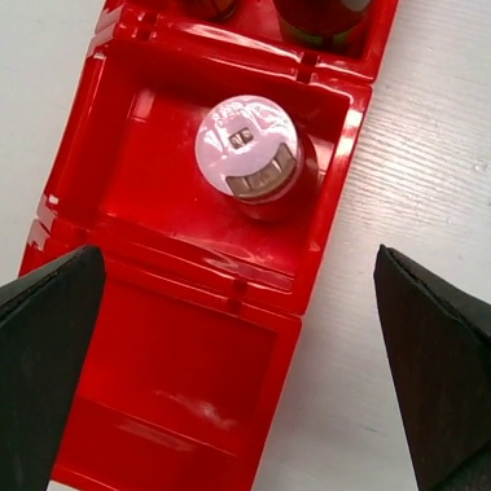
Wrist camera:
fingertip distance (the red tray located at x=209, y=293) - 11 centimetres.
